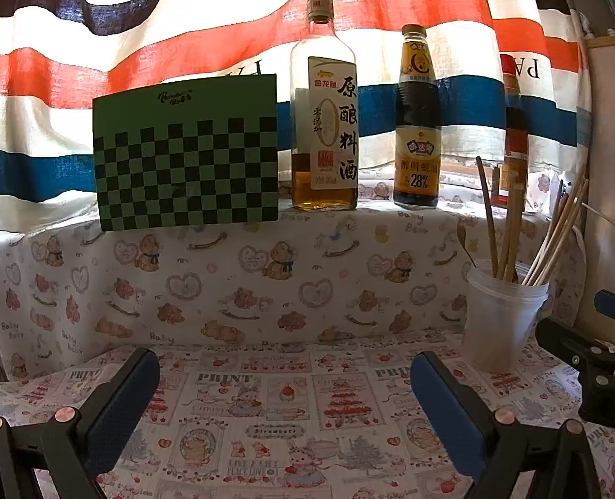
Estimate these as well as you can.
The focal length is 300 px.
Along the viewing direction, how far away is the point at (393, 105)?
Maybe 0.34 metres.

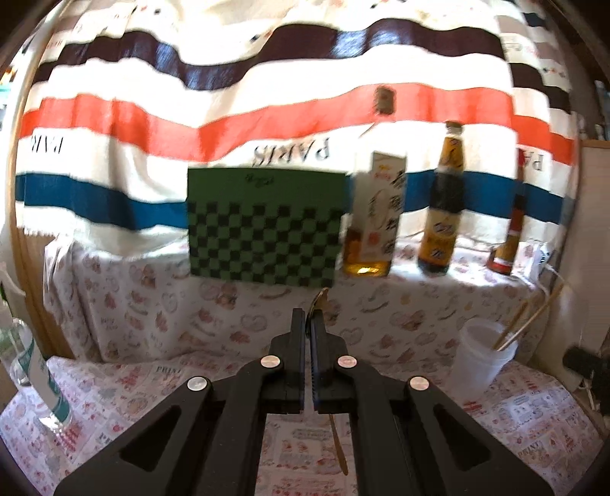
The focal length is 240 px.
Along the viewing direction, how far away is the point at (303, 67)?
Maybe 0.25 metres.

